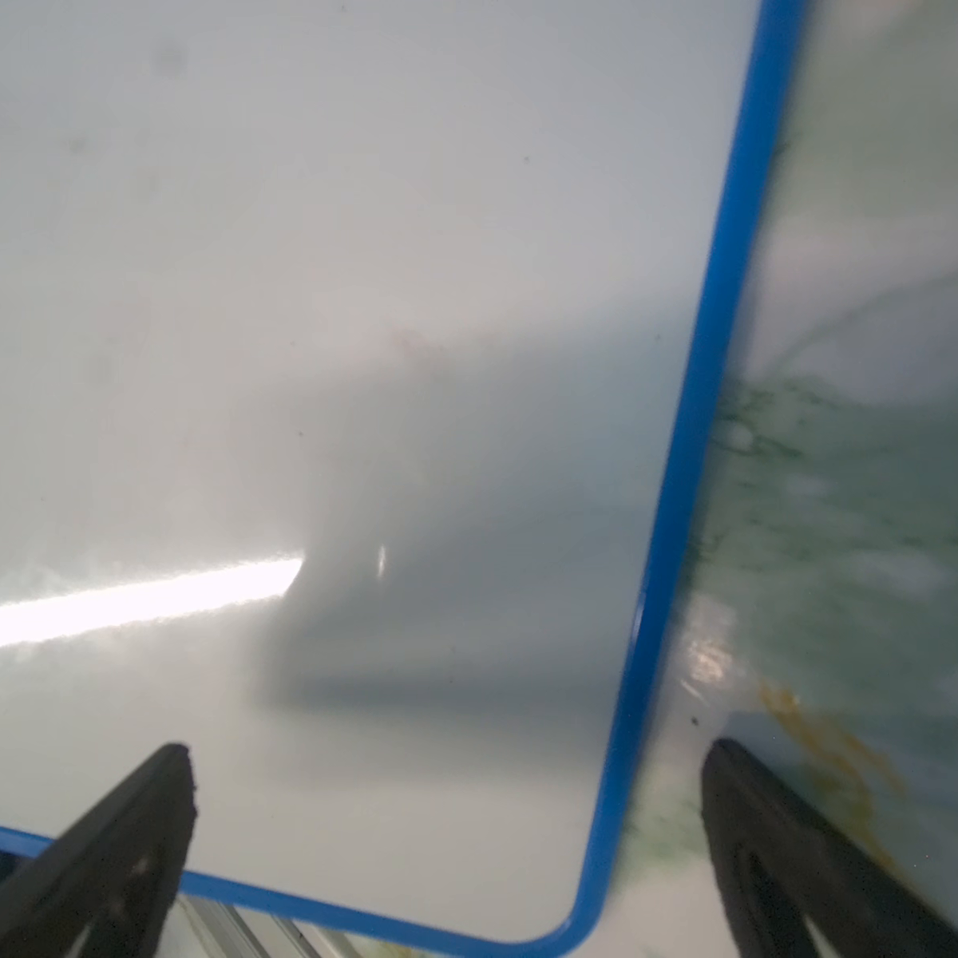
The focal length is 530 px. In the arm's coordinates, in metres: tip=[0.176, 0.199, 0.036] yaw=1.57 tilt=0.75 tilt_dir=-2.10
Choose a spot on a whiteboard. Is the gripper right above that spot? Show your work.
Whiteboard: pixel (173, 337)
Going straight down, the gripper lands at: (505, 713)
Error right in the image ≈ -0.048 m
Error up in the image ≈ 0.073 m
Image right, in the arm's axes = (cos(yaw), sin(yaw)) = (cos(1.57), sin(1.57)) = (0.001, 1.000)
Image up, in the arm's axes = (-sin(yaw), cos(yaw)) = (-1.000, 0.001)
Move = error right * image right + error up * image up = -0.048 * (0.001, 1.000) + 0.073 * (-1.000, 0.001) = (-0.073, -0.048) m
New position = tip + move = (0.176, 0.199) + (-0.073, -0.048) = (0.103, 0.151) m
Distance to move = sqrt((-0.073)^2 + (-0.048)^2) = 0.087 m
Lined up (within 0.02 m)? 0.087 >= 0.02, so no
